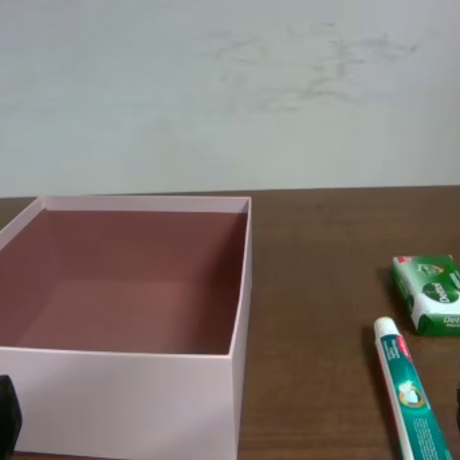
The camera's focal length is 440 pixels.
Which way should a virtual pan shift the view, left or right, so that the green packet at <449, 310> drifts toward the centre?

Right

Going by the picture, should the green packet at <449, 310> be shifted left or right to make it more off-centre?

Right

